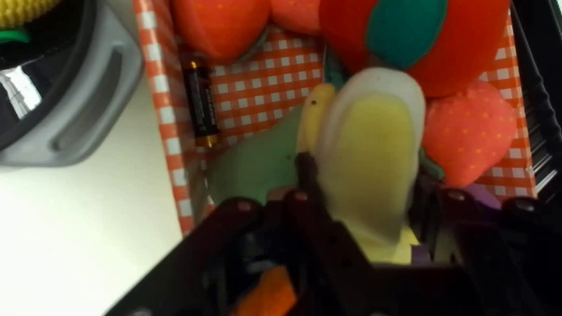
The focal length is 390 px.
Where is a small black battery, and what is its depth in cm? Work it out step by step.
Location: (201, 105)
Opposite edges: (193, 56), (208, 148)
Span in the image = sqrt((208 - 193)**2 + (148 - 56)**2) = 93 px
True span ~ 4.9 cm
Distance = focal length * true span / span in the image = 390 * 4.9 / 93 = 20.5 cm
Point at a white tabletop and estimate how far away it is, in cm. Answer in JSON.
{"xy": [70, 242], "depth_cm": 20.3}
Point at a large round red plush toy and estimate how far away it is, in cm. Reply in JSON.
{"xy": [465, 26], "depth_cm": 15.0}
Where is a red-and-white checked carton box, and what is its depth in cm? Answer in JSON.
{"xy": [159, 58], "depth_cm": 13.5}
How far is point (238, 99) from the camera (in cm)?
22.6
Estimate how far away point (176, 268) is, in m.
0.09
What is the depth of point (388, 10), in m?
0.15
